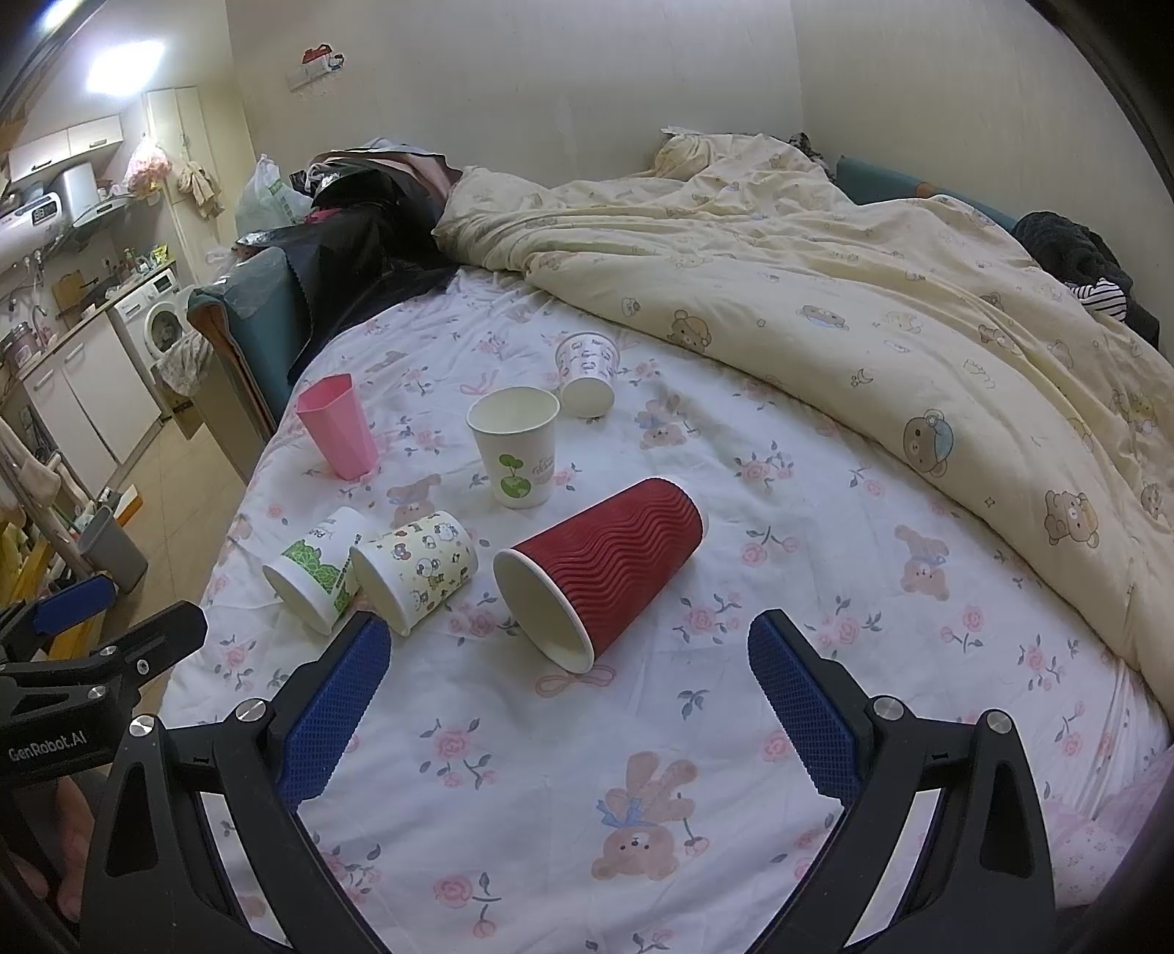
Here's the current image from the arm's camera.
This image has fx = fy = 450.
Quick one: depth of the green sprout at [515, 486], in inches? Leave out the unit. 13.7
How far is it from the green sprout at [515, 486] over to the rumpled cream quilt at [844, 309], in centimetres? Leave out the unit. 40.3
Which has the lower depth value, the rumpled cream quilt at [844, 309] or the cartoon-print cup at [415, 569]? cartoon-print cup
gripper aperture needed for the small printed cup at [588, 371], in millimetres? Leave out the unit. 56
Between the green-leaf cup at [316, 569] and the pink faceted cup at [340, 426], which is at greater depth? pink faceted cup
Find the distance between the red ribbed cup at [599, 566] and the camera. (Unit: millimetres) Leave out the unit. 237
